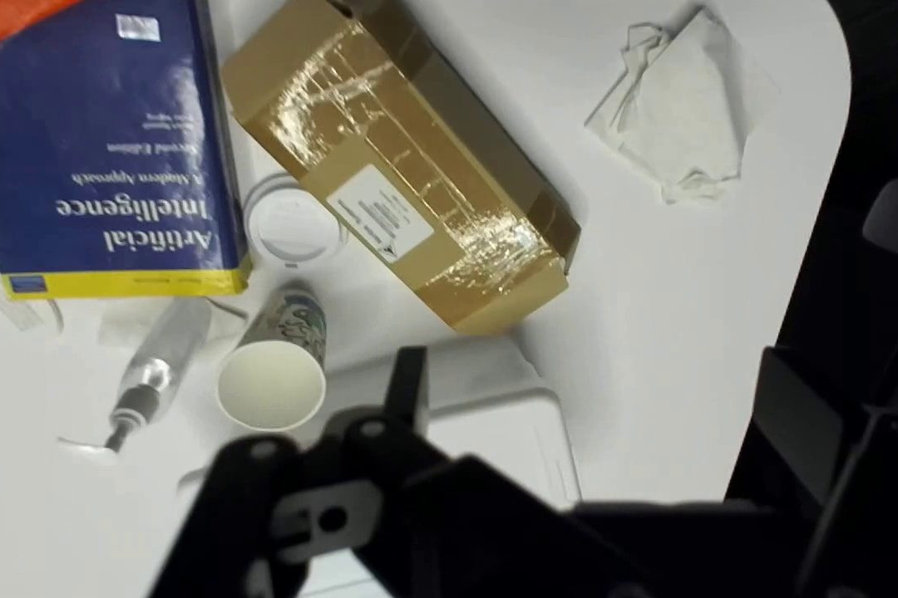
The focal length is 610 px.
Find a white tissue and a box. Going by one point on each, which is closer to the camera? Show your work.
White tissue: pixel (679, 113), depth ≈ 51.4 cm
Box: pixel (354, 102), depth ≈ 43.7 cm
Depths: 43.7 < 51.4
Closer to the camera: box
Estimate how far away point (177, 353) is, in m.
0.508
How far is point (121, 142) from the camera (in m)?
0.449
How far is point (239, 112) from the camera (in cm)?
44.1
